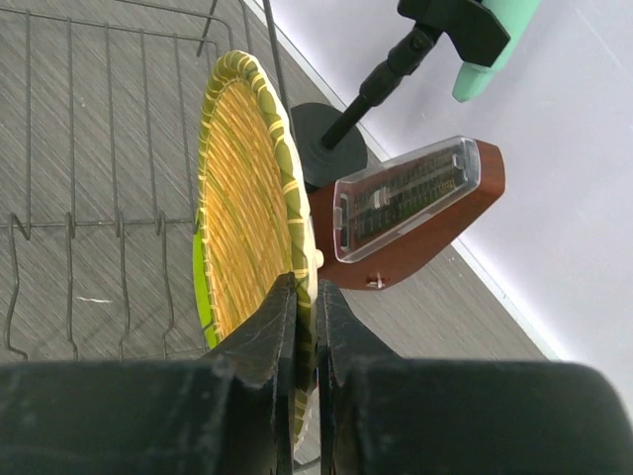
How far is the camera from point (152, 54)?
1.390ft

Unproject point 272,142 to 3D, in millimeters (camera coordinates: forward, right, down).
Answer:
(137, -14, -30)

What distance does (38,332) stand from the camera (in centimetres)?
31.6

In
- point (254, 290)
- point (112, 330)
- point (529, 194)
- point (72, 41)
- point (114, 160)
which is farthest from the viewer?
point (529, 194)

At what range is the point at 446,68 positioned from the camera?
42.2 centimetres

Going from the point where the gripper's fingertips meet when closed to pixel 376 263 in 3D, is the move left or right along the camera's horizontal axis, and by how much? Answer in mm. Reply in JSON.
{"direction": "right", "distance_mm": 56}

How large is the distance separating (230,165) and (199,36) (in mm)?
297

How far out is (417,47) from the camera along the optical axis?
31.3 centimetres

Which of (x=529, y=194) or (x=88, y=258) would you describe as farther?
(x=529, y=194)

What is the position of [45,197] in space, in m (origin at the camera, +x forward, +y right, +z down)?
(0.345, -0.220, -0.033)

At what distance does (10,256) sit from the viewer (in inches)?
12.69

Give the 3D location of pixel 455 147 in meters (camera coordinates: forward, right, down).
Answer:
(0.282, 0.092, -0.059)

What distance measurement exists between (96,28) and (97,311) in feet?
0.89

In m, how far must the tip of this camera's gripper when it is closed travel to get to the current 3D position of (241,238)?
0.09

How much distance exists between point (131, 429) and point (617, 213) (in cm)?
46.9

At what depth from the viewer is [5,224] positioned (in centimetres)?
32.5

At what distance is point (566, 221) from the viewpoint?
1.421 ft

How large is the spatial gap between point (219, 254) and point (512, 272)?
39.0 cm

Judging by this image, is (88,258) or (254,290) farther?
(88,258)

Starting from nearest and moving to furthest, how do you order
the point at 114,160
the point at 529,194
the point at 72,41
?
the point at 114,160, the point at 72,41, the point at 529,194

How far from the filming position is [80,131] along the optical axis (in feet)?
1.22

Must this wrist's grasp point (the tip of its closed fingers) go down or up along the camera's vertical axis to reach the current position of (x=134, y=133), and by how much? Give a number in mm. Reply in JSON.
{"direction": "up", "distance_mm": 113}

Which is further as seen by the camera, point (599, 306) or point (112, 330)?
point (599, 306)

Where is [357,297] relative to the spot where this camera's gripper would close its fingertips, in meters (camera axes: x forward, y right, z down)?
(0.292, 0.045, 0.044)

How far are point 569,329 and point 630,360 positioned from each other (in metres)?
0.07

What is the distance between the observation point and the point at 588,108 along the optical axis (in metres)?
0.36

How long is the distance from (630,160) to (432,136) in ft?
0.61
